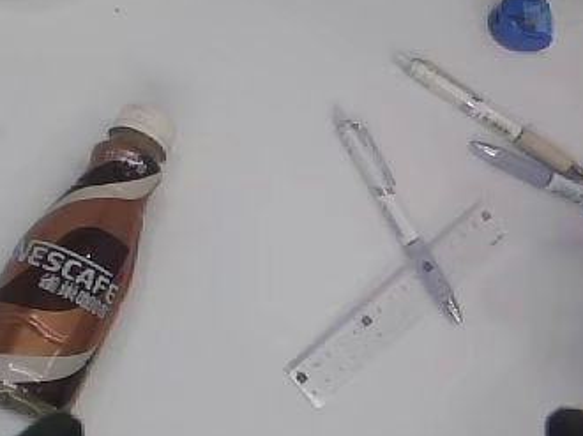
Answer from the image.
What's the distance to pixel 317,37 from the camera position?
approximately 0.547 metres
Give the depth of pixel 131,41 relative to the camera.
approximately 0.511 metres
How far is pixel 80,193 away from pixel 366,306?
approximately 0.172 metres
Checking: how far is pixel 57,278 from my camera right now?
approximately 0.400 metres
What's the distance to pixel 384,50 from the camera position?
approximately 0.557 metres
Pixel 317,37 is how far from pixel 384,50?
approximately 0.045 metres
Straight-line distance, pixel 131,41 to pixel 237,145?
approximately 0.087 metres
